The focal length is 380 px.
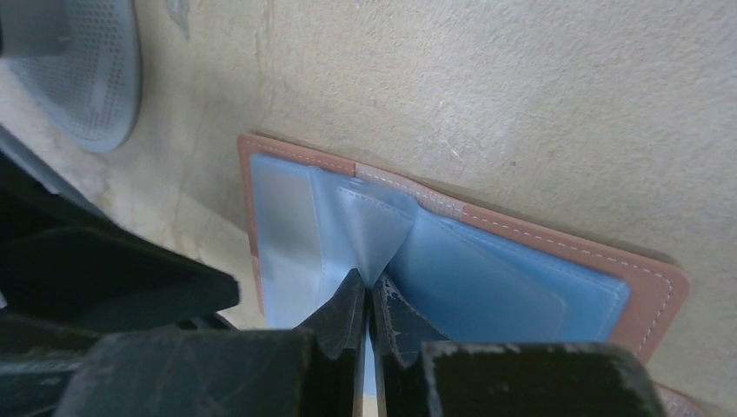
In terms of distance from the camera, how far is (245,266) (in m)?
0.209

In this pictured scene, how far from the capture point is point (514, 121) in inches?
3.99

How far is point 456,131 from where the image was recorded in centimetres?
11.2

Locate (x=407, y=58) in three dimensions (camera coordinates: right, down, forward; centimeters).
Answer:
(0.9, -4.6, 11.1)

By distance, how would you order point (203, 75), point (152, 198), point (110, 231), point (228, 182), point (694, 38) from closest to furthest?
point (694, 38)
point (110, 231)
point (203, 75)
point (228, 182)
point (152, 198)

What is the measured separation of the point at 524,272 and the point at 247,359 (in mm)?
102

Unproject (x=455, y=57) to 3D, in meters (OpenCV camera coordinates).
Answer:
(0.022, -0.043, 0.103)

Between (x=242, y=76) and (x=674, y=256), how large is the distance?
155 mm

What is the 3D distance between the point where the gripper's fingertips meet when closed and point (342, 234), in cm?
2.2

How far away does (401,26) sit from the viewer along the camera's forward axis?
0.355ft

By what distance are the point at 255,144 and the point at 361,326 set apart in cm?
10.5

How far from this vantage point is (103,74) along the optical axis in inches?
8.00

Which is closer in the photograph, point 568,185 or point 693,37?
point 693,37

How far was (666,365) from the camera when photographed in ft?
0.345

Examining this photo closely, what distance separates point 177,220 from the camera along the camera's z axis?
23.1cm

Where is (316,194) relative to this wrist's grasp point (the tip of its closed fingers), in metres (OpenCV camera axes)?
(-0.021, -0.034, 0.001)

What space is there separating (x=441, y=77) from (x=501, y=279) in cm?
6.5

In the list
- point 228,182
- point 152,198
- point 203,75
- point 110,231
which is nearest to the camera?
point 110,231

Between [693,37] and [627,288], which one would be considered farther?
[627,288]

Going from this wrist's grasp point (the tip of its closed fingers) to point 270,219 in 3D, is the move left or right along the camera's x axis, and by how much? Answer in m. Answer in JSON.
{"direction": "left", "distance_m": 0.046}

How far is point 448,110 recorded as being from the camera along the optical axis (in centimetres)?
11.0

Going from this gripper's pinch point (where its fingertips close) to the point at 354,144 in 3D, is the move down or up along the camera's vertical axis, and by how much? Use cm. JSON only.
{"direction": "up", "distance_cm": 5.1}

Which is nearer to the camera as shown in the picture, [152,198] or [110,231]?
[110,231]

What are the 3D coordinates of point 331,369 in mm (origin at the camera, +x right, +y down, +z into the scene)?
(-5, 17, 42)

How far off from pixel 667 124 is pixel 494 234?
52mm

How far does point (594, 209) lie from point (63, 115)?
318mm

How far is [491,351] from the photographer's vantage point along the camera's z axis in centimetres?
3.2
